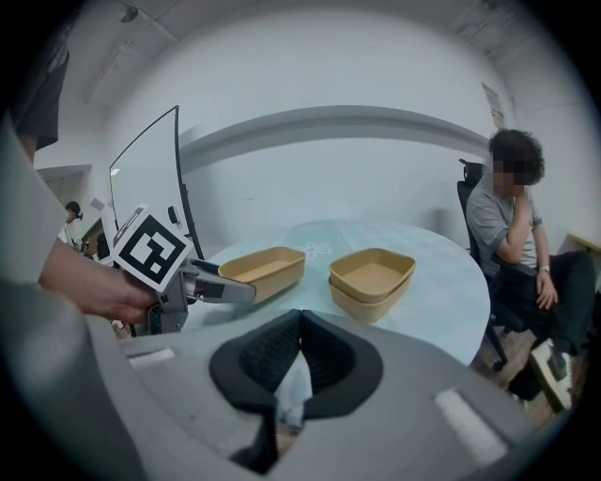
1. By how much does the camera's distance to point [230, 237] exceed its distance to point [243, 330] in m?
Around 1.061 metres deeper.
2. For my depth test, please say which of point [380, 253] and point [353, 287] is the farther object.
Point [380, 253], by depth.
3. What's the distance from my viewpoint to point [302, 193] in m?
About 0.996 metres.
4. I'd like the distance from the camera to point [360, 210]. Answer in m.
1.005 metres from the camera.
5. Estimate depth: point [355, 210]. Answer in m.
It's 1.008 metres away.
